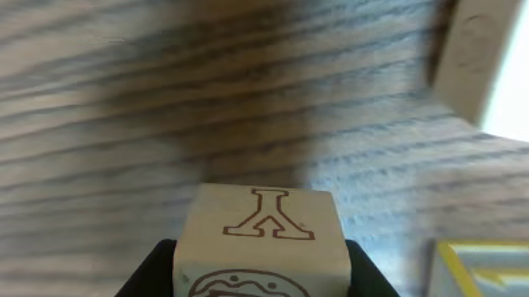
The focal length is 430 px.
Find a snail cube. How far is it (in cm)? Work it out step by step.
Location: (263, 257)
Edges: (174, 268), (349, 268)
Size in the image = 349 - 174 = 175 px
True size ~ 3.0 cm
Depth = focal length * true size / size in the image = 430 * 3.0 / 175 = 7.4 cm
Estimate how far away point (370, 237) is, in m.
0.12
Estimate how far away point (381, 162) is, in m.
0.12
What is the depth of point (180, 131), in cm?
11.7
